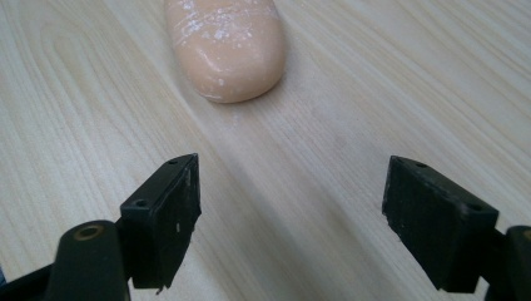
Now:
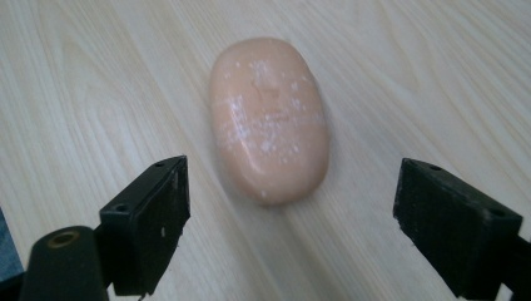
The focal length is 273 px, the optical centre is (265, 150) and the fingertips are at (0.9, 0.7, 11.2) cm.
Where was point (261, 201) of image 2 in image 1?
[220, 93]
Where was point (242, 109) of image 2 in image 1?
[194, 7]
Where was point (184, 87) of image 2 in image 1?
[142, 15]
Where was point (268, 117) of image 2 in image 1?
[220, 11]
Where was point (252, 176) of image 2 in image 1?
[207, 65]
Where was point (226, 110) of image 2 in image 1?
[178, 11]
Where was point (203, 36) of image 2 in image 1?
out of view
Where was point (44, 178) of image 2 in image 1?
out of view
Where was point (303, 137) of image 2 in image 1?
[256, 25]
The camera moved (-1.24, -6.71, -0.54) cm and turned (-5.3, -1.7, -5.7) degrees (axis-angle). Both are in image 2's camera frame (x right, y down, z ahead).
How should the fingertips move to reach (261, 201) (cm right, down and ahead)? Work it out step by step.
Same point in image 1: (220, 93)
Lens distortion: small
With the camera's turn undone = (220, 93) rotated by (5.3, 1.7, 5.7) degrees = (235, 62)
Parallax in y = 62 - 201 = -139 px
Pixels from centre = 62 - 150 = -88 px
Depth = (focal length · move down - pixels from centre · move ahead) / parallax = (273 · (-6.71) - (-88) · (-0.54)) / (-139) = (-1831.83 - 47.52) / (-139) = -1879.35 / (-139) = 13.5 cm
Right of the camera = (x - centre x) · depth / focal length = (261 - 265) · 13.5 / 273 = -0.2 cm
Down from the camera = (y - centre y) · depth / focal length = (201 - 150) · 13.5 / 273 = 2.5 cm
Offset = (right, down, depth) - fingertips = (-0.2, 2.5, 13.5) - (0.9, 0.7, 11.2) = (-1.1, 1.8, 2.3) cm
Between the fingers? no
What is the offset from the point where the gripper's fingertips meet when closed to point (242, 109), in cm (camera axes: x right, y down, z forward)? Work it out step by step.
Same point in image 1: (194, 7)
Lens distortion: small
With the camera's turn undone = (194, 7) rotated by (5.3, 1.7, 5.7) degrees = (215, -32)
Parallax in y = -32 - 109 = -141 px
Pixels from centre = -32 - 150 = -182 px
Depth = (focal length · move down - pixels from centre · move ahead) / parallax = (273 · (-6.71) - (-182) · (-0.54)) / (-141) = (-1831.83 - 98.28) / (-141) = -1930.11 / (-141) = 13.7 cm
Right of the camera = (x - centre x) · depth / focal length = (242 - 265) · 13.7 / 273 = -1.2 cm
Down from the camera = (y - centre y) · depth / focal length = (109 - 150) · 13.7 / 273 = -2.1 cm
Offset = (right, down, depth) - fingertips = (-1.2, -2.1, 13.7) - (0.9, 0.7, 11.2) = (-2.1, -2.8, 2.5) cm
Between the fingers? no
